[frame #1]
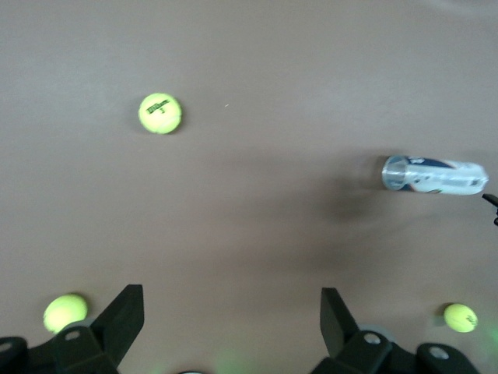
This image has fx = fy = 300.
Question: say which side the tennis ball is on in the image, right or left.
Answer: left

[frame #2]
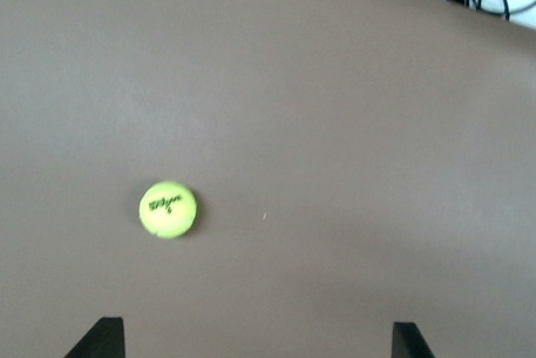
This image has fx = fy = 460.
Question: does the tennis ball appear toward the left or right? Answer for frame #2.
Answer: left

